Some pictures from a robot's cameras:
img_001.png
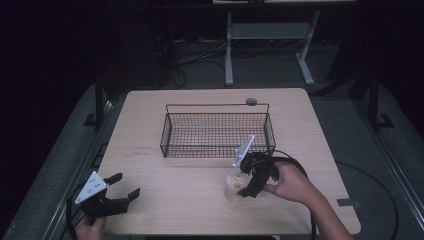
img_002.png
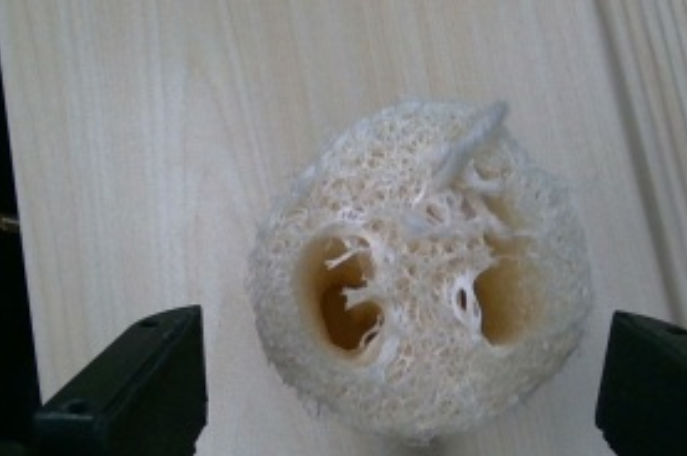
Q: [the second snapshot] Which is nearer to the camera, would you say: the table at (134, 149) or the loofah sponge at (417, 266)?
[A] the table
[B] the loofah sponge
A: B
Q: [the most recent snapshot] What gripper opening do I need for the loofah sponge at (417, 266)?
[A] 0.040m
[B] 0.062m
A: B
